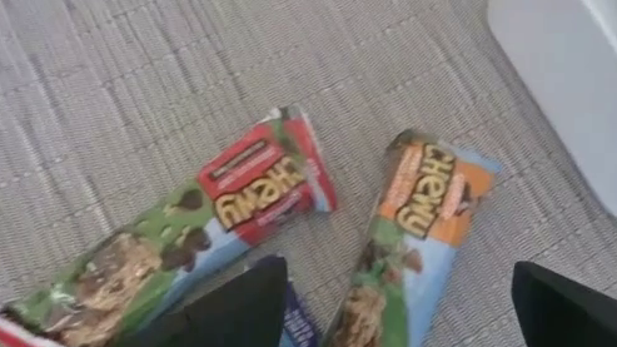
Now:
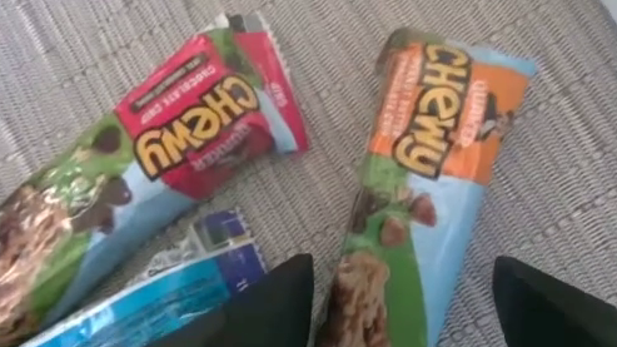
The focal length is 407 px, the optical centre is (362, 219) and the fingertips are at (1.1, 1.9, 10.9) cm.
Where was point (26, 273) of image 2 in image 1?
[122, 302]
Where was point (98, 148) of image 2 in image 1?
[184, 206]
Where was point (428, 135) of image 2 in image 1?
[421, 208]
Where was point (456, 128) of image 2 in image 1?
[441, 205]
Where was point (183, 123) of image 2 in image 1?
[252, 190]
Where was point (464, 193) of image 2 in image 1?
[443, 251]
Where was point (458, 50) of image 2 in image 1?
[447, 150]
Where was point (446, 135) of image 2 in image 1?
[433, 209]
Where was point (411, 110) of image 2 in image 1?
[410, 189]
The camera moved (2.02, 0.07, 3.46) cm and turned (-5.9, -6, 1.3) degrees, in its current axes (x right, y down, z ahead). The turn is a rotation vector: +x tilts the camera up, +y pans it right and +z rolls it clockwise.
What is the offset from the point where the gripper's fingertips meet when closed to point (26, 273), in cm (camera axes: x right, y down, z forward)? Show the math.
In image 1: (122, 302)
Lens distortion: small
Corrected for the turn = (122, 302) rotated by (5.9, 6, -1.3) degrees = (181, 260)
Disparity in x = 181 - 26 = 155 px
Pixels from centre = 181 - 362 = -181 px
Depth = (focal length * move right - pixels from centre * move ahead) / disparity = (407 * 2.02 - (-181) * 3.46) / 155 = (822.14 - (-626.26)) / 155 = 1448.4 / 155 = 9.3 cm
Right of the camera = (x - centre x) * depth / focal length = (26 - 362) * 9.3 / 407 = -7.7 cm
Down from the camera = (y - centre y) * depth / focal length = (273 - 219) * 9.3 / 407 = 1.2 cm
Offset = (right, down, depth) - fingertips = (-7.7, 1.2, 9.3) - (1.1, 1.9, 10.9) = (-8.8, -0.7, -1.6) cm
Between the fingers? no
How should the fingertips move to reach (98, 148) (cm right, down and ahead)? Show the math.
In image 1: (184, 206)
Lens distortion: small
Corrected for the turn = (184, 206) rotated by (5.9, 6, -1.3) degrees = (231, 169)
Disparity in x = 231 - 98 = 133 px
Pixels from centre = 231 - 362 = -131 px
Depth = (focal length * move right - pixels from centre * move ahead) / disparity = (407 * 2.02 - (-131) * 3.46) / 133 = (822.14 - (-453.26)) / 133 = 1275.4 / 133 = 9.6 cm
Right of the camera = (x - centre x) * depth / focal length = (98 - 362) * 9.6 / 407 = -6.2 cm
Down from the camera = (y - centre y) * depth / focal length = (148 - 219) * 9.6 / 407 = -1.7 cm
Offset = (right, down, depth) - fingertips = (-6.2, -1.7, 9.6) - (1.1, 1.9, 10.9) = (-7.3, -3.6, -1.3) cm
Between the fingers? no
